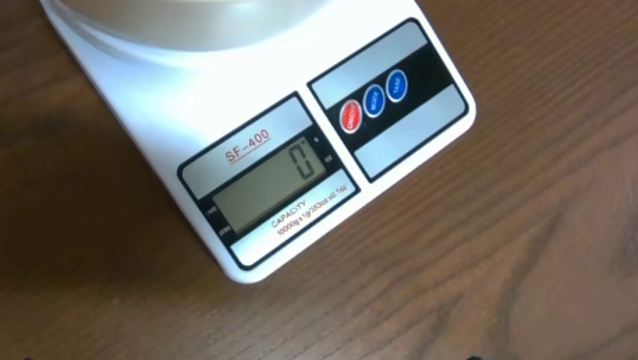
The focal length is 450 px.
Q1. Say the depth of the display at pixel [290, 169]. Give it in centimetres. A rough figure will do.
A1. Approximately 21 centimetres.

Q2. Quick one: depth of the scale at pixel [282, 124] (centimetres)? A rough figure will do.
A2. Approximately 21 centimetres.

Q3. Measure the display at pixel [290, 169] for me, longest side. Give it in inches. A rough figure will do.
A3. Approximately 2 inches.

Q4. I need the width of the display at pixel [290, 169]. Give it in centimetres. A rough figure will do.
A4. Approximately 2 centimetres.

